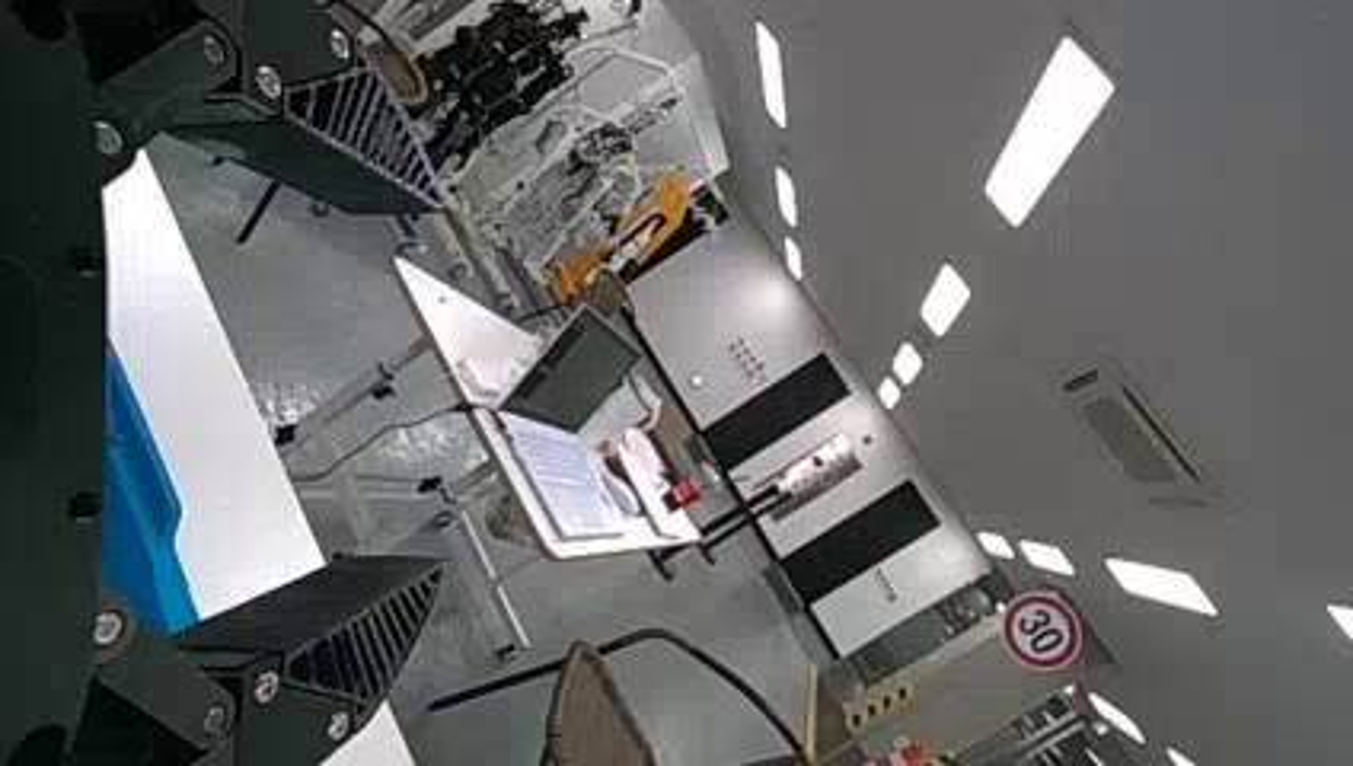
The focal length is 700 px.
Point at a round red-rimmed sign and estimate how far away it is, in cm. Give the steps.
Pixel: (1045, 633)
Edges: (1014, 603), (1073, 661)
Size in the image = √((1073 − 1014)² + (661 − 603)²) = 83 px
Actual size ≈ 49.7 cm
Distance from the camera = focal length × actual size / size in the image = 700 × 49.7 / 83 = 419.2 cm
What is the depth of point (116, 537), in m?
0.293
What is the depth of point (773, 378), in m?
8.815
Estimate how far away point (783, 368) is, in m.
8.816
